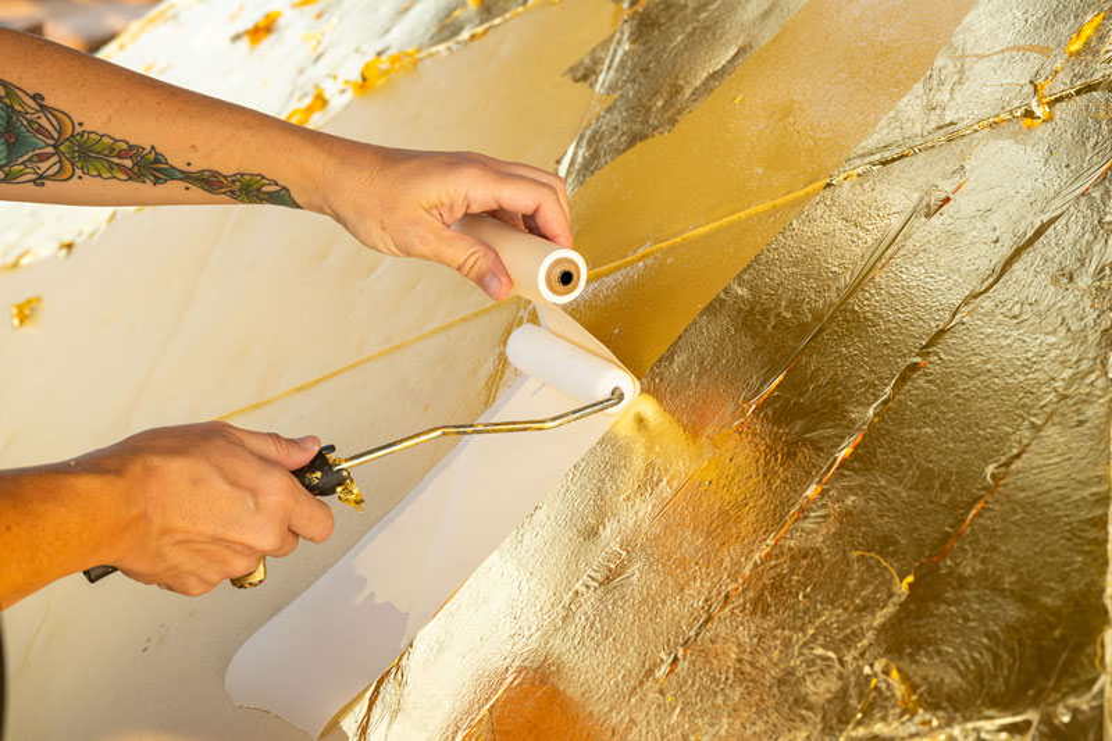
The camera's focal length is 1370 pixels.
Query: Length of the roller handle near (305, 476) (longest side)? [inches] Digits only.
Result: 5.9
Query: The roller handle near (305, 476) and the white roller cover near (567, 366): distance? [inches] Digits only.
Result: 6.7
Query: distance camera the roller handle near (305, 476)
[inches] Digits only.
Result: 29.0
